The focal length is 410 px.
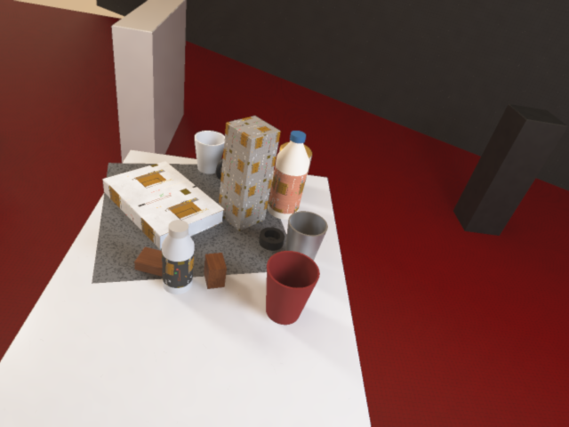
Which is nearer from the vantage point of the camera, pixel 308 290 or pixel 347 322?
pixel 308 290

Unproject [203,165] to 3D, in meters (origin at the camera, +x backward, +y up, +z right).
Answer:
(-0.964, 0.114, -0.193)

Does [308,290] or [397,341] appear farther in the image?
[397,341]

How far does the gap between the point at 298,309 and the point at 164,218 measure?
31.5cm

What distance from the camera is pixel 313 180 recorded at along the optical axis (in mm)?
1041

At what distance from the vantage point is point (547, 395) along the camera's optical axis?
1.599 metres

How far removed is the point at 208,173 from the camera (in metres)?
0.980

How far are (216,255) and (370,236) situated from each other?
5.338ft

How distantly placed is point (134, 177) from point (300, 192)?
0.351 m

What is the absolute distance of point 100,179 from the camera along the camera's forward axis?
2.212m

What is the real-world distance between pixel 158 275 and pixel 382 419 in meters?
1.074

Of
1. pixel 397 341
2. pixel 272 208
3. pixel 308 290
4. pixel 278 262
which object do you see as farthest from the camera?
pixel 397 341

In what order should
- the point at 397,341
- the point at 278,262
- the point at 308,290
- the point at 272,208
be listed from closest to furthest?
the point at 308,290
the point at 278,262
the point at 272,208
the point at 397,341

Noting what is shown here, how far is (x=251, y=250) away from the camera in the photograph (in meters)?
0.791

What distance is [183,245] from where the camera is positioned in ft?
2.047

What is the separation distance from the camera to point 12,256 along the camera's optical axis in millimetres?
1683

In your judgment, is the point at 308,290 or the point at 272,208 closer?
the point at 308,290

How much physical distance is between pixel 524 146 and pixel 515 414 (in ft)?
4.154

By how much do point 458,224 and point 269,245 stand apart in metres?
1.975

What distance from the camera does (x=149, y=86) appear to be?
2020mm

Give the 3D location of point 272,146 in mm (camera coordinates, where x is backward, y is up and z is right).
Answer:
(-759, 124, -23)

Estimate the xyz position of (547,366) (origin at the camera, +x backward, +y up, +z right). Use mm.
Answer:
(-1715, -631, 1085)

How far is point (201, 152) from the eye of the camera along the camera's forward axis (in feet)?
3.088
